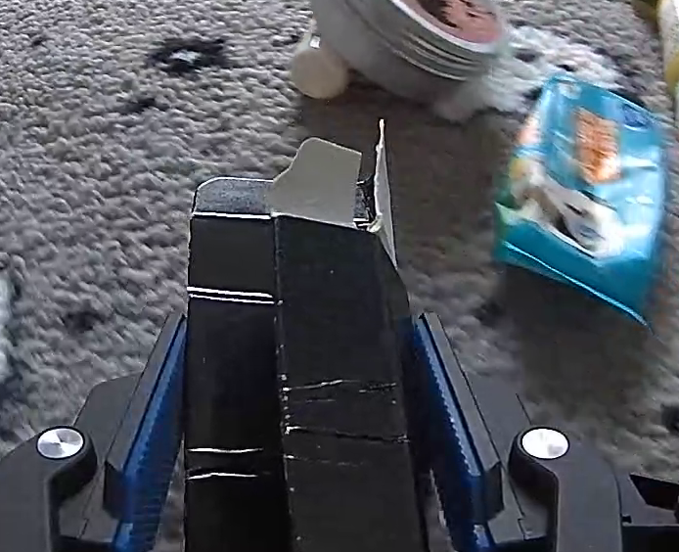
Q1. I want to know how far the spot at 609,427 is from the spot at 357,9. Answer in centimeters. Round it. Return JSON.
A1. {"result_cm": 14}

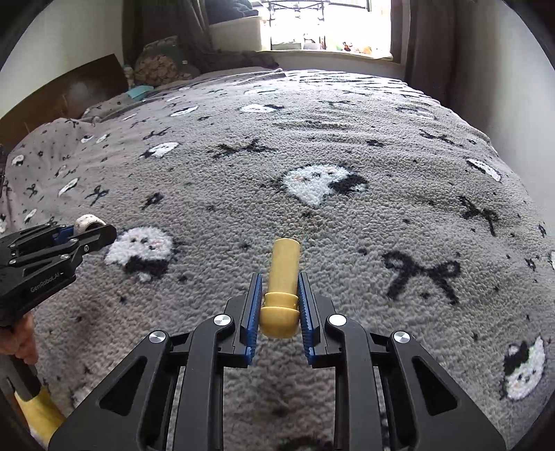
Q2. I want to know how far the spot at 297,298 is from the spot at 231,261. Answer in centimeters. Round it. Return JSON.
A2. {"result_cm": 9}

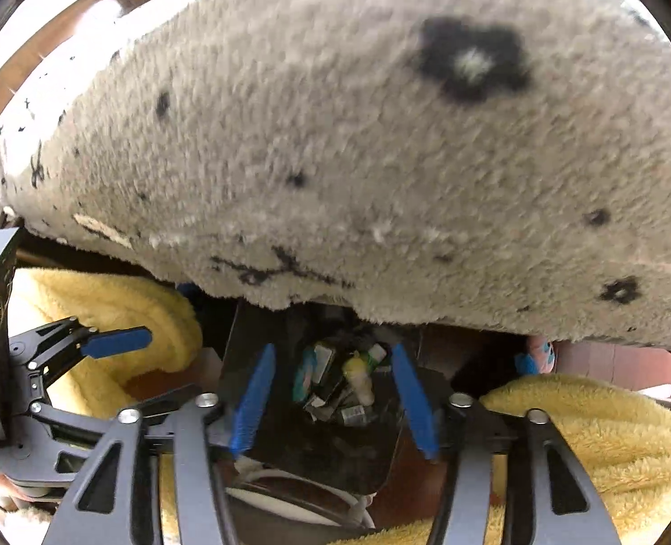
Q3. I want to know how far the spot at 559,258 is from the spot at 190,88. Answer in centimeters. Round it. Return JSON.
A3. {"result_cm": 14}

